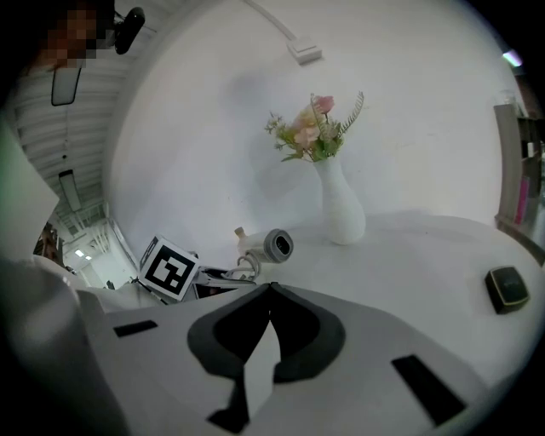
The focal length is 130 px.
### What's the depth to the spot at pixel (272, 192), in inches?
18.7 in

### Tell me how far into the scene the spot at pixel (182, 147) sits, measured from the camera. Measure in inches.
19.6 in

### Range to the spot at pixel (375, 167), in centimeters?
33.1 cm

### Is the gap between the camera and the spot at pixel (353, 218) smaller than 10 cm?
no

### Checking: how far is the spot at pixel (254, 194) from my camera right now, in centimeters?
49.7 cm

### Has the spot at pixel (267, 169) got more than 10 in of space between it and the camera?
yes

